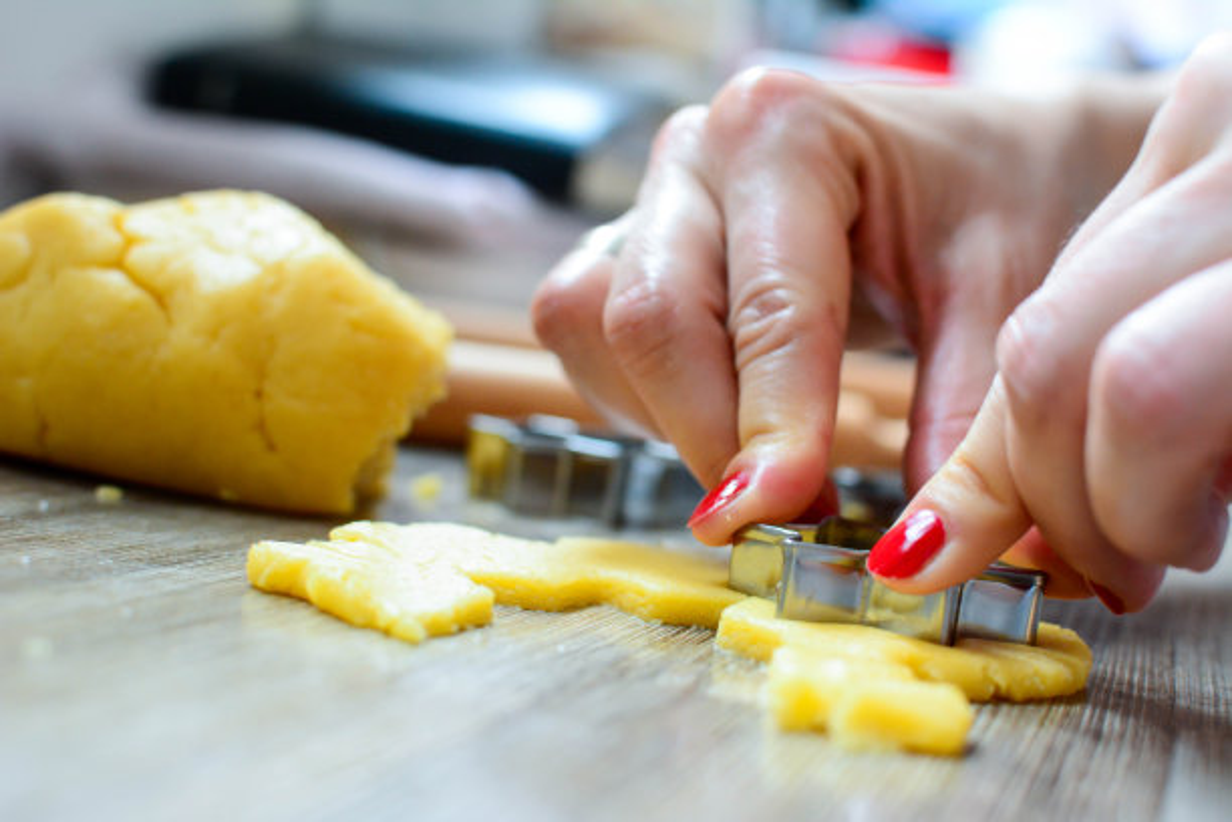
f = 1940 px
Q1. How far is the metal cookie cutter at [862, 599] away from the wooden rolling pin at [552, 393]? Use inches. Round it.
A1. About 8 inches apart.

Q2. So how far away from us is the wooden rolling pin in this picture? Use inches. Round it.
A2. The depth is 19 inches.

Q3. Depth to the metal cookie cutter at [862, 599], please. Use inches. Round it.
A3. The camera is 12 inches from the metal cookie cutter at [862, 599].

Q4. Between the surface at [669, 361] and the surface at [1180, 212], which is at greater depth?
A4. The surface at [669, 361] lies farther out.

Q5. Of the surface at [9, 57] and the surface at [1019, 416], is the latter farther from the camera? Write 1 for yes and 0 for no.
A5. 0

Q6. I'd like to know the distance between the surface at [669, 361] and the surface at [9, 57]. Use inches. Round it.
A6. I'd say 18 inches.

